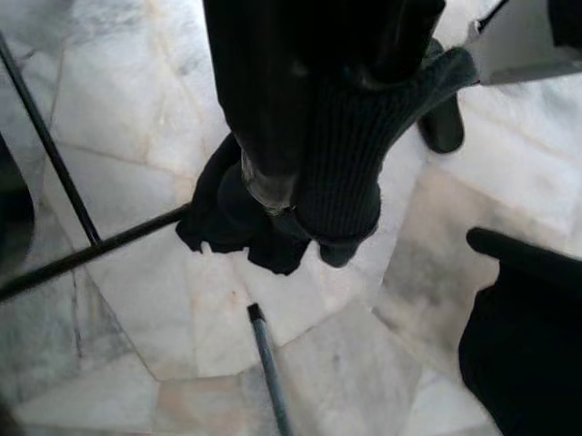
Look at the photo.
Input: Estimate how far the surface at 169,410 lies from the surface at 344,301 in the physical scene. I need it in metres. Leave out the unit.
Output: 0.397
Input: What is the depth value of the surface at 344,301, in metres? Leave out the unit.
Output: 0.672
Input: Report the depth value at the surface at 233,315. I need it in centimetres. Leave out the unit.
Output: 67.1
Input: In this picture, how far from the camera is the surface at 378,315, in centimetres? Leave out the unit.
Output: 68.0
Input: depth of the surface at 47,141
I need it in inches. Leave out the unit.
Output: 18.3
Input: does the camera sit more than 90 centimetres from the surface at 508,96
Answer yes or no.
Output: No
